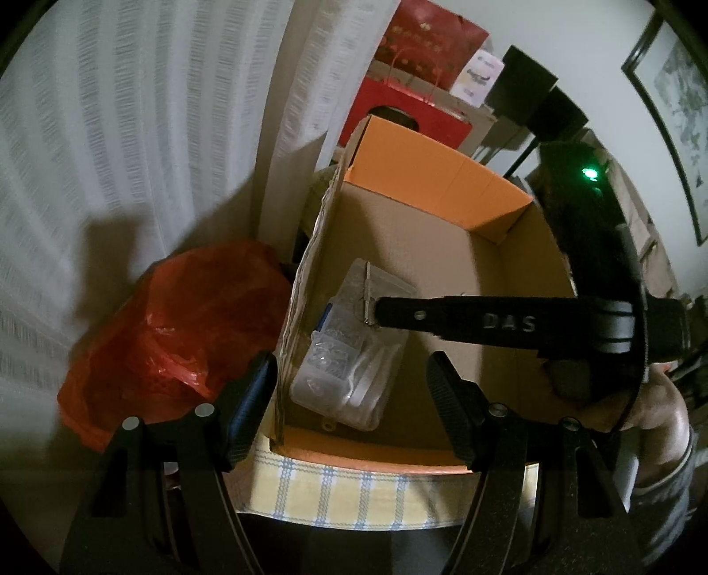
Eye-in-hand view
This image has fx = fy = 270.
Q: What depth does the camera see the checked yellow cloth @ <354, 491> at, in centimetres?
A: 15.3
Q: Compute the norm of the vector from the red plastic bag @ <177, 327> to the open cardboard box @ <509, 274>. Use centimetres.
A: 40.4
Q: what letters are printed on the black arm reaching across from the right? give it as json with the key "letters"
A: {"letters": "DAS"}
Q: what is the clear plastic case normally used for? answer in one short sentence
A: it's normally used for storing small items.
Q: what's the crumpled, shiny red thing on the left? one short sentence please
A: it's a crumpled red plastic bag.
